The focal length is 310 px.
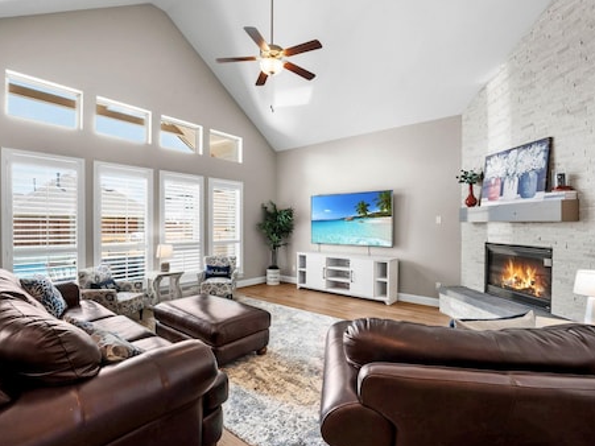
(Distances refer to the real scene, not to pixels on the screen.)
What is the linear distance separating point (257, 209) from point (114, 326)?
14.5 ft

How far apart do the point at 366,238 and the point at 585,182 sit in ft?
10.3

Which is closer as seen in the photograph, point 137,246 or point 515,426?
point 515,426

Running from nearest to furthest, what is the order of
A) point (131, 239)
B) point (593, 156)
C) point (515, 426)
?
point (515, 426), point (593, 156), point (131, 239)

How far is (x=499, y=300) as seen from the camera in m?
3.96

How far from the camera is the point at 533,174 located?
3.49 m

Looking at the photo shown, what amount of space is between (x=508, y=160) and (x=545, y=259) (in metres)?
1.25

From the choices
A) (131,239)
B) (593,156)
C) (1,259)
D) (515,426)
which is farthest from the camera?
(131,239)

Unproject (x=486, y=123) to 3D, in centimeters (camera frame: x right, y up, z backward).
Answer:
(257, 136, -434)

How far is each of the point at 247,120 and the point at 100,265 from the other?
396 cm

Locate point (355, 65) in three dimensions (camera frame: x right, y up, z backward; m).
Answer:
(0.84, 2.32, -4.62)

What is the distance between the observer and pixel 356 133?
589 centimetres

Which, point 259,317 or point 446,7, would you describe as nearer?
point 259,317

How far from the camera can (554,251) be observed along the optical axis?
10.8 feet

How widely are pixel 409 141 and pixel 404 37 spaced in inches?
66.4

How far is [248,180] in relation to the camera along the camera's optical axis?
6455 millimetres

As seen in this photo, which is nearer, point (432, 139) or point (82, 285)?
point (82, 285)

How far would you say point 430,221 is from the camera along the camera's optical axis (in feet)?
16.7

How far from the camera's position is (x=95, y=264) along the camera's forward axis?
4204 millimetres

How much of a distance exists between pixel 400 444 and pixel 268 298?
173 inches

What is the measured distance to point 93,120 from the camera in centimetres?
425

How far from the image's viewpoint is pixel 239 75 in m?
5.49

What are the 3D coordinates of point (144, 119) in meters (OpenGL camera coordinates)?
(-2.49, 1.67, -4.91)
